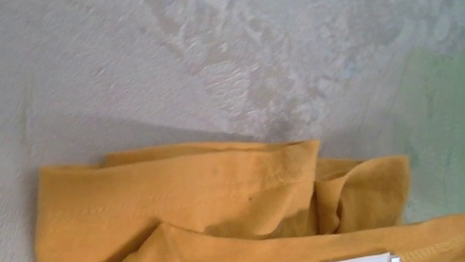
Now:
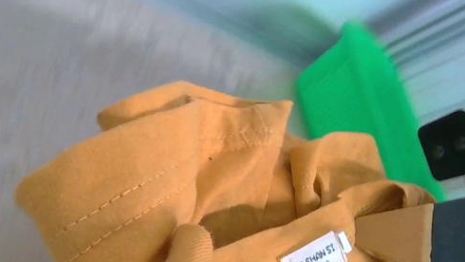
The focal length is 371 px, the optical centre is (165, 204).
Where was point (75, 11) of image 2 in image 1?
out of view
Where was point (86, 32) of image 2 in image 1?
out of view
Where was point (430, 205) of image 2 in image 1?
moved
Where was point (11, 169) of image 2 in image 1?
[210, 14]
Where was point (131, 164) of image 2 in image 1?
moved
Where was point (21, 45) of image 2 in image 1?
out of view
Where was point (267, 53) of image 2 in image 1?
out of view
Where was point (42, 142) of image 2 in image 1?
out of view
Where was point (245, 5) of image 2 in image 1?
out of view
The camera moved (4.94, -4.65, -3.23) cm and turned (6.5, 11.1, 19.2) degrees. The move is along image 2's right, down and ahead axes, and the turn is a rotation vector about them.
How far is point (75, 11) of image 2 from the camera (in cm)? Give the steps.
Same point in image 1: out of view, so can't triangulate
Depth ≈ 28.6 cm
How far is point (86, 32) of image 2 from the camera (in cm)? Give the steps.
Same point in image 1: out of view, so can't triangulate
Depth ≈ 28.9 cm
